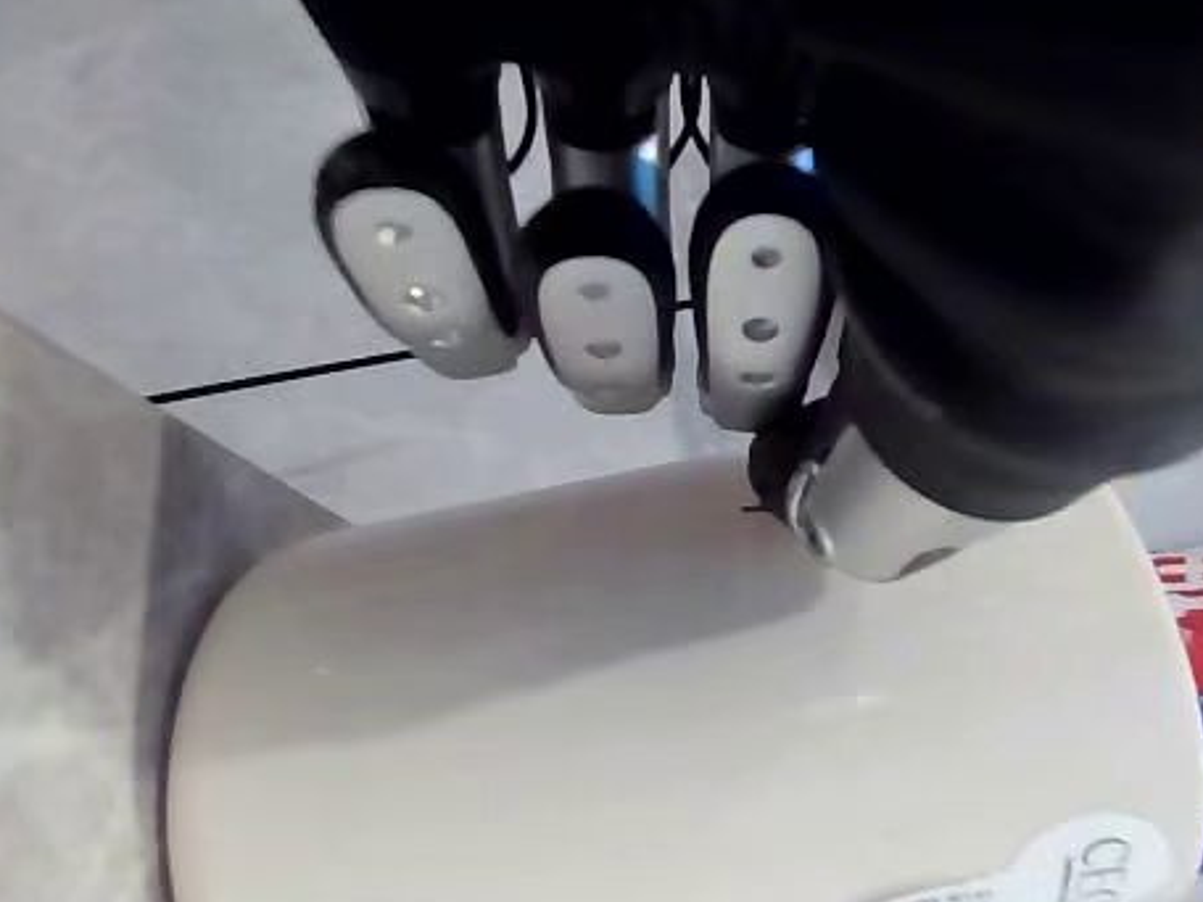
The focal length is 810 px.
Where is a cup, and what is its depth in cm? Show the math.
Location: (660, 771)
Edge pixels: (165, 844), (1181, 639)
Apparent span = sqrt((1181 - 165)**2 + (844 - 639)**2) = 1036 px
Actual span ~ 14.8 cm
Distance = focal length * actual span / apparent span = 810 * 14.8 / 1036 = 11.6 cm
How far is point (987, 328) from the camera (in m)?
0.074
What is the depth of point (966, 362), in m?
0.079
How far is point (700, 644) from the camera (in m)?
0.118
